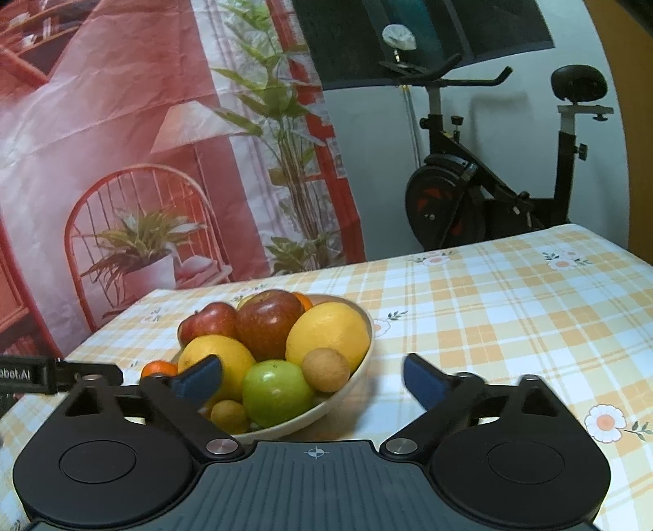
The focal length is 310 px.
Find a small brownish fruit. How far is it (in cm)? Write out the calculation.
Position in the image: (325, 367)
Edges: (309, 352), (342, 386)
Size in pixels = sqrt((342 - 309)**2 + (386 - 352)**2) = 47 px
Real size ~ 3.0 cm
Depth = focal length * real size / size in pixels = 310 * 3.0 / 47 = 19.8 cm
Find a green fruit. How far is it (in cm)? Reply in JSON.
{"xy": [277, 393], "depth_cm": 17.6}
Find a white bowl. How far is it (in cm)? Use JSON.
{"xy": [270, 434], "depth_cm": 16.3}
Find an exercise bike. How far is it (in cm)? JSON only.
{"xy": [456, 201], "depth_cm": 111.5}
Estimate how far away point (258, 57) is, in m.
0.75
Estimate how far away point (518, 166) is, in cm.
103.0
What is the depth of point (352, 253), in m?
1.08
